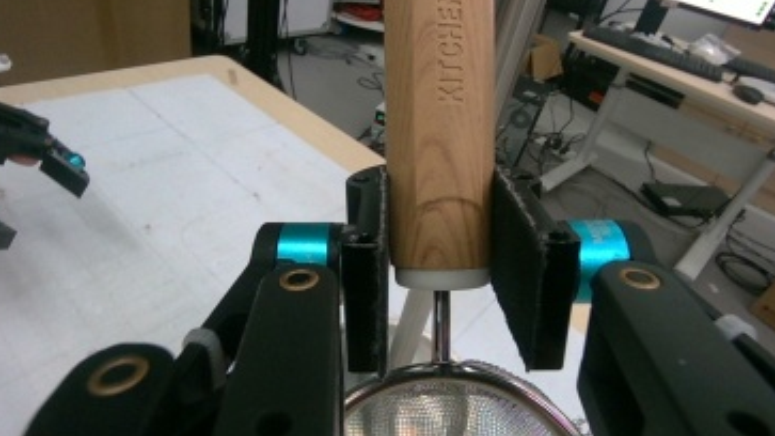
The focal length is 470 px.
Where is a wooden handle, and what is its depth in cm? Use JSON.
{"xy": [438, 3], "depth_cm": 9.1}
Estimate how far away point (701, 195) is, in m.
1.967
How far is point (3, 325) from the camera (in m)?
0.357
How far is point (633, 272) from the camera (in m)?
0.067
